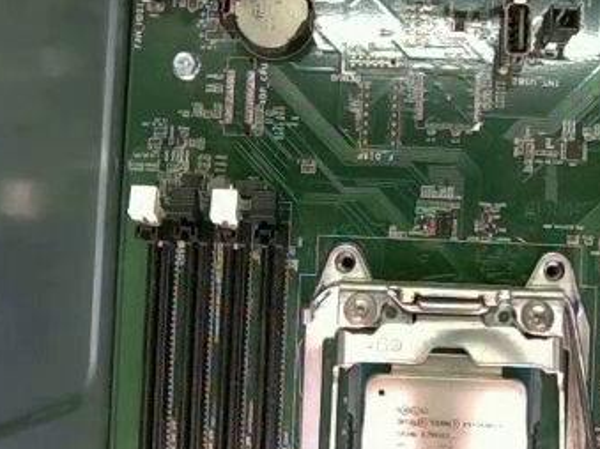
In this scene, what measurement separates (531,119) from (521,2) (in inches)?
1.20

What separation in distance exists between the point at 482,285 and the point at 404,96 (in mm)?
55

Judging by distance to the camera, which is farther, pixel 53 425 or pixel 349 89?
pixel 349 89

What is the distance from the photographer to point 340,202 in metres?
0.191

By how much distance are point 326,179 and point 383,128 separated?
21 millimetres

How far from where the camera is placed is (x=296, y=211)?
0.634 ft

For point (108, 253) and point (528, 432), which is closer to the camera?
point (528, 432)

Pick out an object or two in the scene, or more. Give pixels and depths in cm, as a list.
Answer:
- motherboard (418,94): 19.0 cm
- lowered cpu cover (445,306): 17.8 cm

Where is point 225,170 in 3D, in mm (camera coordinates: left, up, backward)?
(20, 15, -197)

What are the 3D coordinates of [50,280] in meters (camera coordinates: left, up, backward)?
(0.057, -0.013, -0.171)

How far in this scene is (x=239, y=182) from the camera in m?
0.196

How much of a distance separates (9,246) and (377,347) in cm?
8.8

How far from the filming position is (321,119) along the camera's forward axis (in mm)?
194

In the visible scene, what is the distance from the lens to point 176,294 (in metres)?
0.194

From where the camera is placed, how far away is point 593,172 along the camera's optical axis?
0.181 m

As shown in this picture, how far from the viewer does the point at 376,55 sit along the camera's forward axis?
0.633ft

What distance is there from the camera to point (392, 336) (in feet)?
0.589
